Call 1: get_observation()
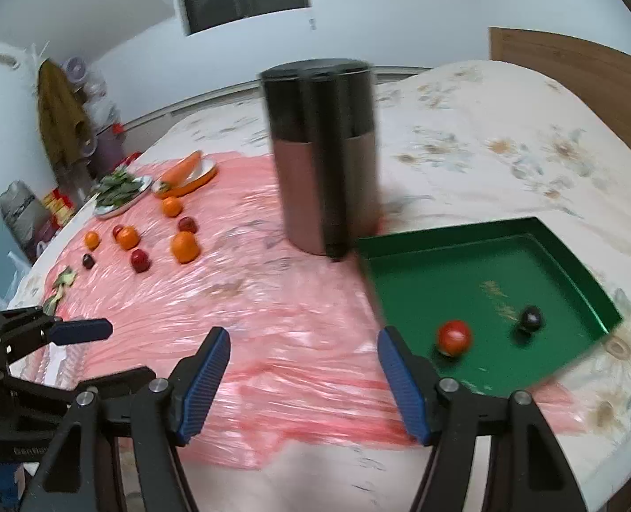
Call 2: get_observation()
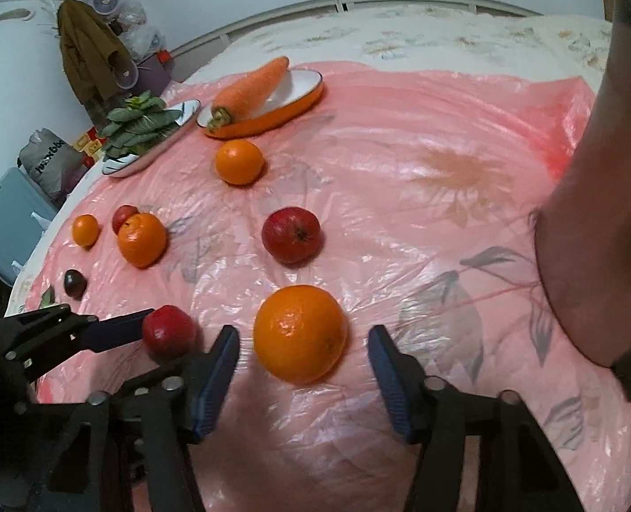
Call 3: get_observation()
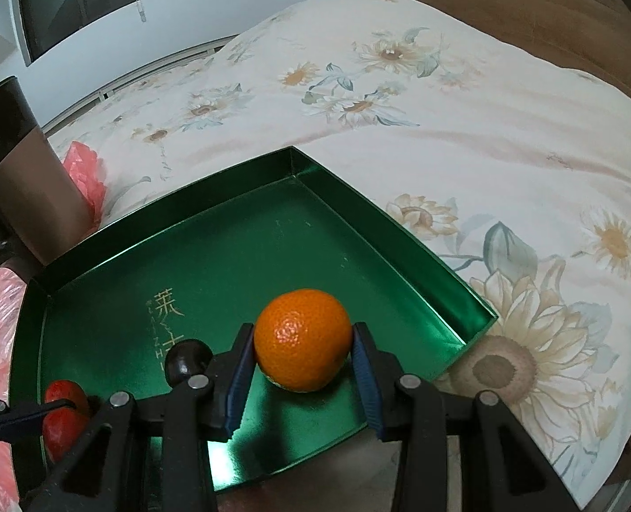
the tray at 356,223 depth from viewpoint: 19.3 cm
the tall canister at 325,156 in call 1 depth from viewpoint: 21.7 cm
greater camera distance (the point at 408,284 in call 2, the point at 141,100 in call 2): the point at 141,100 in call 2
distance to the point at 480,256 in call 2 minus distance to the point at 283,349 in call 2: 3.0 cm
